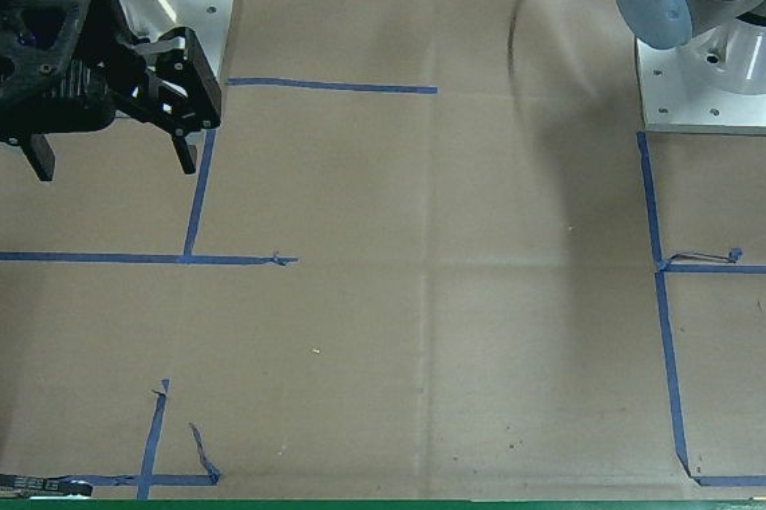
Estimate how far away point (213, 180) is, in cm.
101.9
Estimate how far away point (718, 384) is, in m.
0.921
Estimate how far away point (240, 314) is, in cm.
93.3
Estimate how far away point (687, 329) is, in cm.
95.0
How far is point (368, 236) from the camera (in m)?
0.990
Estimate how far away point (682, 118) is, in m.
1.082
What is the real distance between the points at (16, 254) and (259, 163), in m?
0.264
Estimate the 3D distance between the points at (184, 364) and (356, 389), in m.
0.170
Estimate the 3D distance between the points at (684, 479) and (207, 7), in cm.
79.3
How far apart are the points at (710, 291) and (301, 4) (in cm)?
61.9
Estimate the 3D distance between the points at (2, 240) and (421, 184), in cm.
43.6
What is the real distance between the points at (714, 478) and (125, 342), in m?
0.579
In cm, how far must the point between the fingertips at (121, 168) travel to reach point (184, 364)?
31.8
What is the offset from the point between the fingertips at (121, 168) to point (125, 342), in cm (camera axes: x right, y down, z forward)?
-11.2, 11.7, 28.6
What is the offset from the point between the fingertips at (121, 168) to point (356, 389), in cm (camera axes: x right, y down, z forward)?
11.4, 16.2, 27.4
